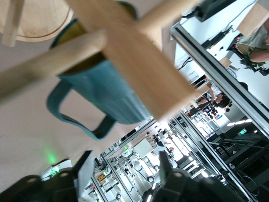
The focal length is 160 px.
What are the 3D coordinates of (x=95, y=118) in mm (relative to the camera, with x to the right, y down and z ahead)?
(-210, 84, 849)

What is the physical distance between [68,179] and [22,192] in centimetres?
2.6

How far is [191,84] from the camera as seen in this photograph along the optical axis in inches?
2.84

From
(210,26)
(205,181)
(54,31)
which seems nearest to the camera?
(205,181)

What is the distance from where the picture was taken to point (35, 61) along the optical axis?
64 mm

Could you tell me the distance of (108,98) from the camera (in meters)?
0.122

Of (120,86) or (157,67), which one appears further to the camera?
(120,86)

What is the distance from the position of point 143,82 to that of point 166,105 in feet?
0.049

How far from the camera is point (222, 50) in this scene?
1.378m

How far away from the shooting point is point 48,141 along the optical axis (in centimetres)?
72.2

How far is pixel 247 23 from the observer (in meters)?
1.058

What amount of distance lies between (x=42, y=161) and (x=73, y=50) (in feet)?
3.296

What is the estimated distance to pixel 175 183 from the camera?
0.339ft

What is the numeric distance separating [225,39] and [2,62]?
4.263ft

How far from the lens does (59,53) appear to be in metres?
0.070

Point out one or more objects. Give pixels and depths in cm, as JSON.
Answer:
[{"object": "cup", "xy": [101, 97], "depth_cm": 12.0}]

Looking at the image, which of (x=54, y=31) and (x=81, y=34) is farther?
(x=54, y=31)

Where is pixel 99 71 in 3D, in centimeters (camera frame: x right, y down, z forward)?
(-2.2, -1.9, 9.9)
